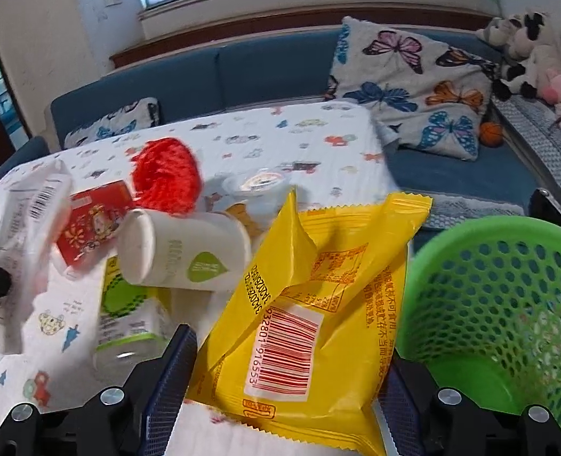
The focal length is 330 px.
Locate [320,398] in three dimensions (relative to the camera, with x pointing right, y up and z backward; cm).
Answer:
(1.1, -4.8, -8.4)

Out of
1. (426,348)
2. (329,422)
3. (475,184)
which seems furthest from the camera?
(475,184)

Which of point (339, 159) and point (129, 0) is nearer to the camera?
point (339, 159)

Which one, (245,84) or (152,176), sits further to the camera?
(245,84)

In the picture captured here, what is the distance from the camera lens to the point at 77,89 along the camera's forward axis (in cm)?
138.9

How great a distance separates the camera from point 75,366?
23.0 centimetres

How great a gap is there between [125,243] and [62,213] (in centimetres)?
5.7

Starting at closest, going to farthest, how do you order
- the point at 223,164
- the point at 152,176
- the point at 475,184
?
the point at 152,176, the point at 223,164, the point at 475,184

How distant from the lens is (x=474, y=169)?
0.86 m

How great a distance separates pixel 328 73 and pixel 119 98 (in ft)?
3.20

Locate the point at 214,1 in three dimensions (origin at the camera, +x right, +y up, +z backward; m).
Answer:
(-0.396, 1.373, -1.618)

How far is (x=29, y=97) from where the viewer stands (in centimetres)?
151.4

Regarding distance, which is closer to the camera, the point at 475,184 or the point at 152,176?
the point at 152,176

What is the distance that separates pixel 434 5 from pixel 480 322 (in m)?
1.84

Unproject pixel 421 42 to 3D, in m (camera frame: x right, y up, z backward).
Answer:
(0.492, 0.658, -0.949)

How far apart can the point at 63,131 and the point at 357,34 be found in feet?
5.07

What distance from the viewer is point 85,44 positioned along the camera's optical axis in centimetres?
131.5

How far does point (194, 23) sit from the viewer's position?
5.641 feet

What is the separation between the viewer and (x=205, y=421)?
0.19 metres

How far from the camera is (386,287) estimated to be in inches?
3.84

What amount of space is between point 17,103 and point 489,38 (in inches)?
102.84

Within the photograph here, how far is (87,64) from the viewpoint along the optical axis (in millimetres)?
1388

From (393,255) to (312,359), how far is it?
0.04 m
